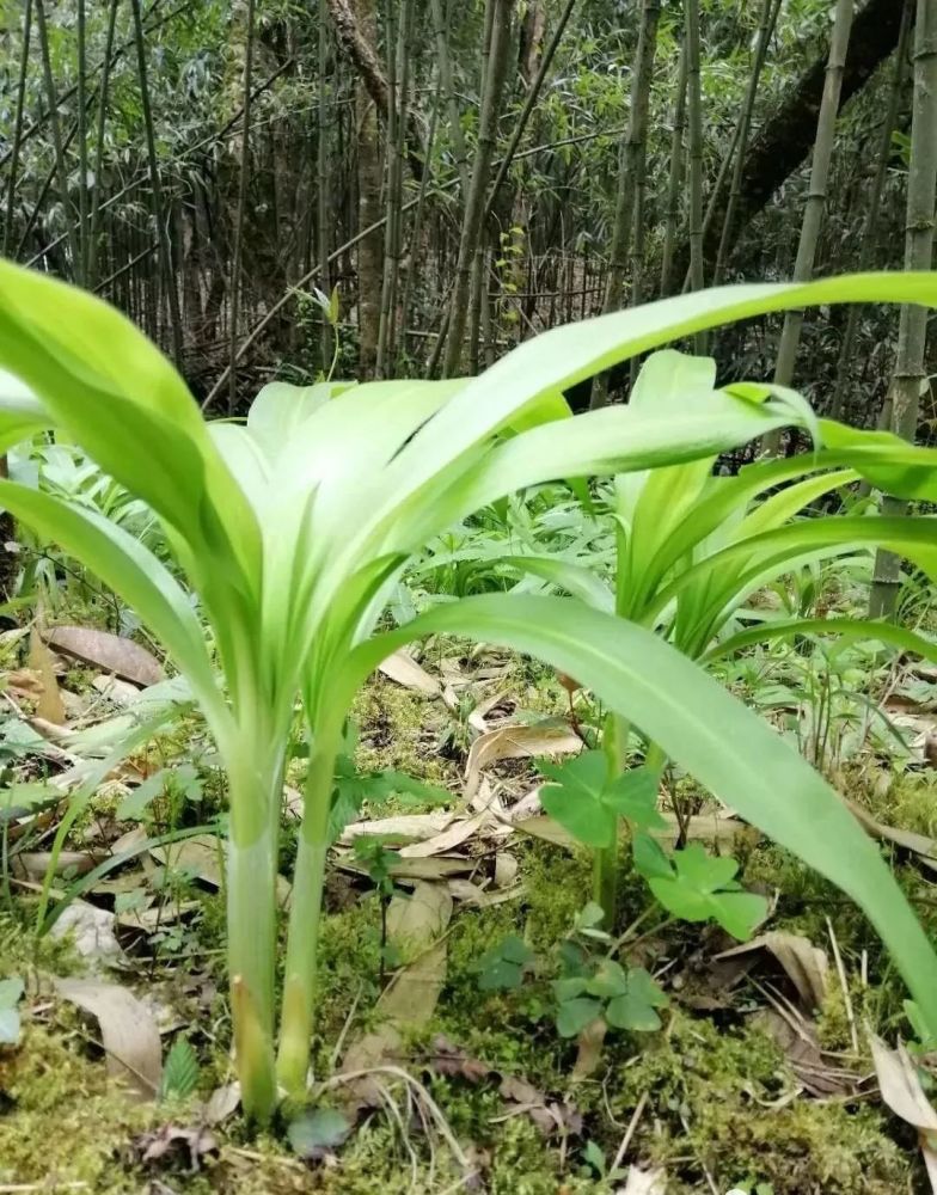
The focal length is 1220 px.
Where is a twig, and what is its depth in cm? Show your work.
Pixel: (844, 986)
Opposite edges: (828, 918), (857, 1053)
Size in the image = √((857 - 828)² + (1053 - 918)²) = 138 px
True size ≈ 5.4 cm
Distance from the camera = focal length × true size / size in the image = 1220 × 5.4 / 138 = 47.7 cm
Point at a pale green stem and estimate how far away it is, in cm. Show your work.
Pixel: (305, 919)
Opposite edges: (287, 1091), (323, 729)
Size in the image = √((323 - 287)² + (1091 - 729)²) = 364 px
True size ≈ 12.3 cm
Distance from the camera = focal length × true size / size in the image = 1220 × 12.3 / 364 = 41.2 cm
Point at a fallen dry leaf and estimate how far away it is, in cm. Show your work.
Pixel: (404, 985)
Opposite edges: (361, 1107), (440, 884)
Size in the image = √((440 - 361)² + (1107 - 884)²) = 237 px
True size ≈ 9.4 cm
Distance from the camera = focal length × true size / size in the image = 1220 × 9.4 / 237 = 48.4 cm
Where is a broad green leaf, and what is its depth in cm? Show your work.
Pixel: (708, 892)
Opposite edges: (651, 875), (760, 920)
Size in the image = √((760 - 651)² + (920 - 875)²) = 118 px
True size ≈ 4.3 cm
Distance from the camera = focal length × true size / size in the image = 1220 × 4.3 / 118 = 44.5 cm
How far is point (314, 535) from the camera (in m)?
0.418
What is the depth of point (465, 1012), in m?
0.468
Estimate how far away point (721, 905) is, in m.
0.440
